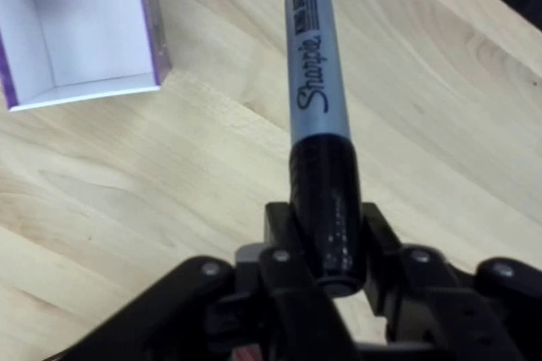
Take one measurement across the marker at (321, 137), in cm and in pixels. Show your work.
True size ≈ 1.9 cm
Edges: (291, 140), (350, 136)
Size in pixels = √((350 - 291)² + (140 - 136)²) = 59 px
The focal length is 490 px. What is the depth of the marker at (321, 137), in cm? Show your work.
Depth = focal length · true size / size in pixels = 490 · 1.9 / 59 = 15.8 cm
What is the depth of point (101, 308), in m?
0.39
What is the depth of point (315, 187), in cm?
15.2
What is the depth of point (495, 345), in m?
0.09
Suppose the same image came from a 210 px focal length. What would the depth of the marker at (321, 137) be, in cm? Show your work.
Depth = focal length · true size / size in pixels = 210 · 1.9 / 59 = 6.8 cm
